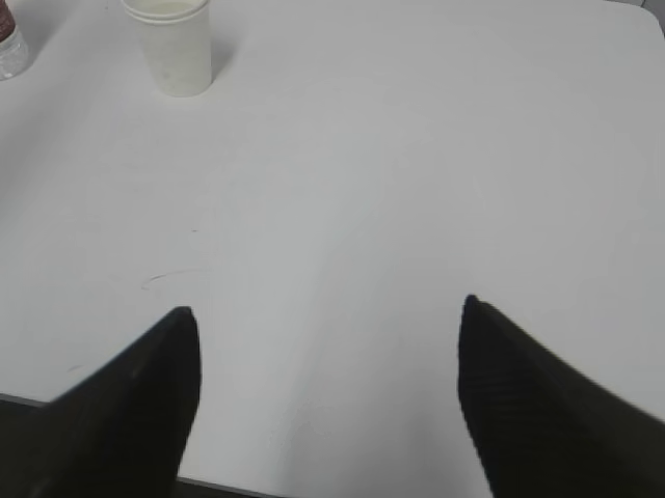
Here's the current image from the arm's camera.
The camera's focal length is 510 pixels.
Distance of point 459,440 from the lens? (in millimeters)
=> 310
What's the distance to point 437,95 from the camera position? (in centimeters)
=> 50.1
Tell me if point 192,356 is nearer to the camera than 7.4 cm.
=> no
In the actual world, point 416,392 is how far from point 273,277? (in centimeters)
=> 12.6
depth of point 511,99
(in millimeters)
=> 504
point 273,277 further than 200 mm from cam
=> yes
